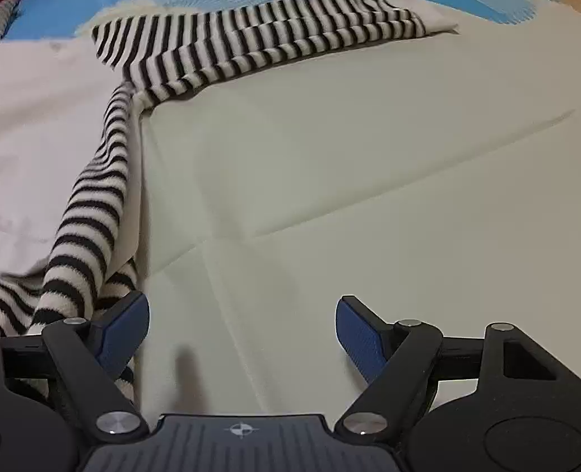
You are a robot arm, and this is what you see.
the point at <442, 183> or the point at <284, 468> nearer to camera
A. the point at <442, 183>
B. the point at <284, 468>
B
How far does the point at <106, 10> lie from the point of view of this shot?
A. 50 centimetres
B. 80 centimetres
A
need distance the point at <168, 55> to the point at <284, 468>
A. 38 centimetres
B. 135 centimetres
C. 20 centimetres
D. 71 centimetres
A
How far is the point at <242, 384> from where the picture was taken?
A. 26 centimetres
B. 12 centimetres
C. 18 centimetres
C
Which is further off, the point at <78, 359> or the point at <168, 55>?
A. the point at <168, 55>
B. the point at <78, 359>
A
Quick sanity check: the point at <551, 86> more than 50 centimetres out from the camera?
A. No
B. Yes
A
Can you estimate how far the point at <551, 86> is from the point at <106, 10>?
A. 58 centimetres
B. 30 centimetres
A
